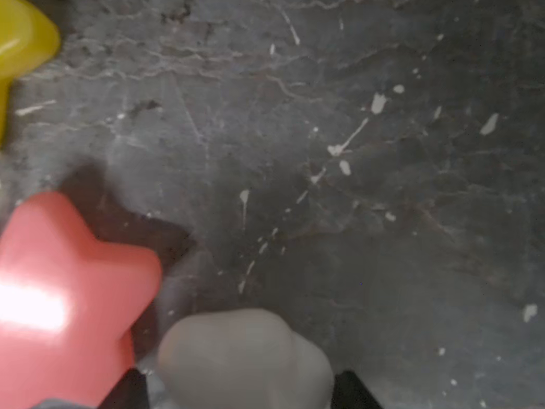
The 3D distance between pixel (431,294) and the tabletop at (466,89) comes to 62mm.
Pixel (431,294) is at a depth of 122mm.
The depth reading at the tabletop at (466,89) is 111mm.
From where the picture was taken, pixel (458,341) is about 126mm away.
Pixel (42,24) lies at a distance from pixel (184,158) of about 48mm.
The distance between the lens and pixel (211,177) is 104mm.
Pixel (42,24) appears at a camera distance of 83mm.
